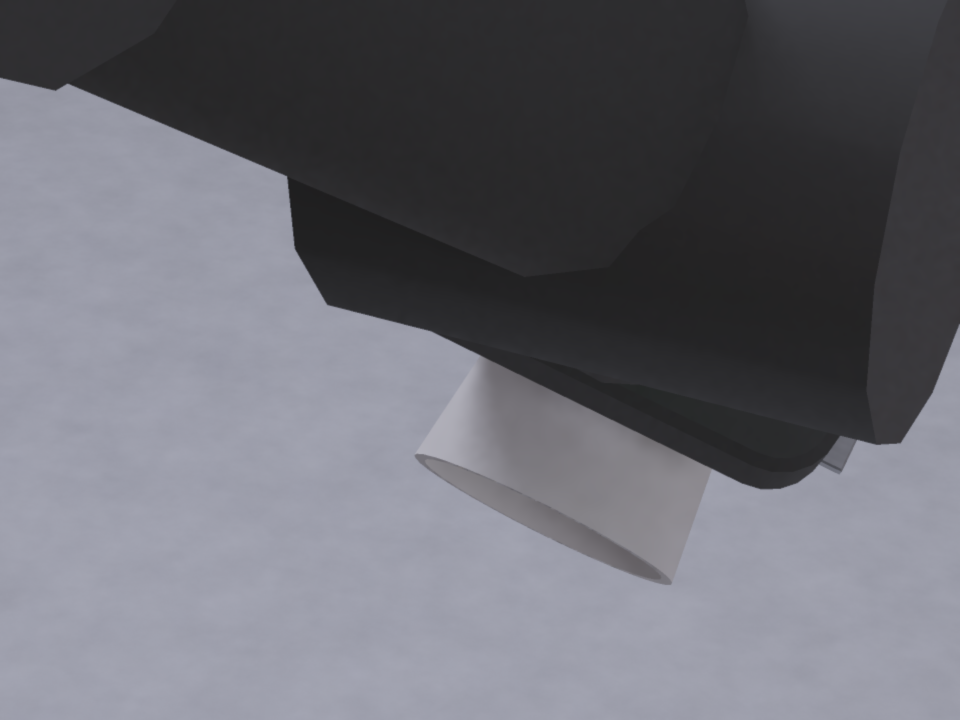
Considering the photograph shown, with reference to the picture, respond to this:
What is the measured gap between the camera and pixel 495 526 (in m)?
2.086

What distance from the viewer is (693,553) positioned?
2.066m

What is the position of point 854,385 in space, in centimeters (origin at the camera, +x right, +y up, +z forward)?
(5.6, -0.4, 38.3)

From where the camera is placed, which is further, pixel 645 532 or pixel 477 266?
pixel 645 532

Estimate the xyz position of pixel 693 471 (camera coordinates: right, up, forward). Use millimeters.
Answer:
(53, -27, 627)

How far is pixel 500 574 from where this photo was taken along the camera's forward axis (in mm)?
2020

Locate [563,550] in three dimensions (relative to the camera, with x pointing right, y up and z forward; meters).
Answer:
(0.068, -0.154, 2.058)

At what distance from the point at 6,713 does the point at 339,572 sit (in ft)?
1.017

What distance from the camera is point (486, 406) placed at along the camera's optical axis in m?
0.622

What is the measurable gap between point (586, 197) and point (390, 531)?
1710 millimetres

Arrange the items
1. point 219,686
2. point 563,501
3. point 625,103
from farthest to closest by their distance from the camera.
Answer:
point 219,686
point 563,501
point 625,103

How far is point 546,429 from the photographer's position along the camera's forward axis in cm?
61.3

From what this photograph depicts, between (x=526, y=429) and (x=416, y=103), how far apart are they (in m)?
0.285

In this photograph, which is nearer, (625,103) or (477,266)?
(625,103)

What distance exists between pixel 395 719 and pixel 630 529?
124.7 centimetres

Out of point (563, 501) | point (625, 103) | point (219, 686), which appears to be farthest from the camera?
point (219, 686)

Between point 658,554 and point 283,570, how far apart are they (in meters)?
1.405

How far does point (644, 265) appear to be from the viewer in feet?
1.266

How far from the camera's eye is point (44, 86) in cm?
26.3

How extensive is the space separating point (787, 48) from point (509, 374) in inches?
10.18

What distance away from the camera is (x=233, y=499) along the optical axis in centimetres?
209.9

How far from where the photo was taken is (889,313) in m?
0.385
